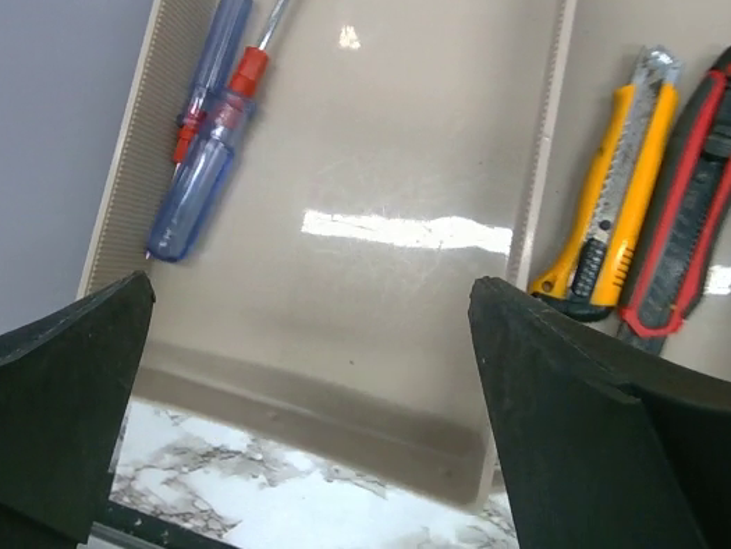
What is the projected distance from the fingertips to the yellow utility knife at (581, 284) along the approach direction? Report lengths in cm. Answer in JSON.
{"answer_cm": 6.0}
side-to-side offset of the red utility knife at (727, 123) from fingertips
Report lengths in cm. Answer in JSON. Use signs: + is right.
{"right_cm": 18.6}
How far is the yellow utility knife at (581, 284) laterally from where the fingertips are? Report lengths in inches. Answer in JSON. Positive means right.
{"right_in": 4.8}
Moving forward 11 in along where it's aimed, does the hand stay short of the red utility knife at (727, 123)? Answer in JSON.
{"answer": false}
